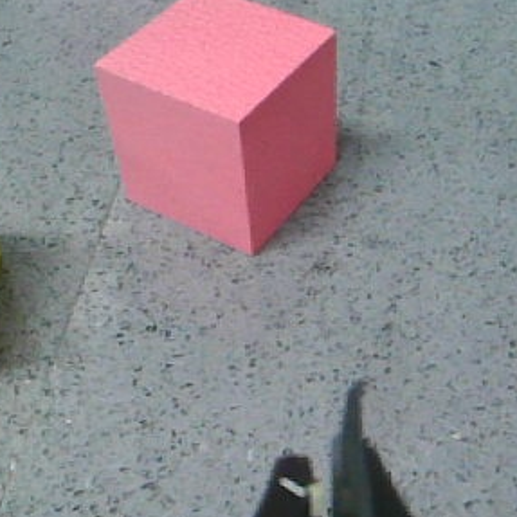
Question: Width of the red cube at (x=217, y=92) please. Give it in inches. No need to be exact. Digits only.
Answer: 4

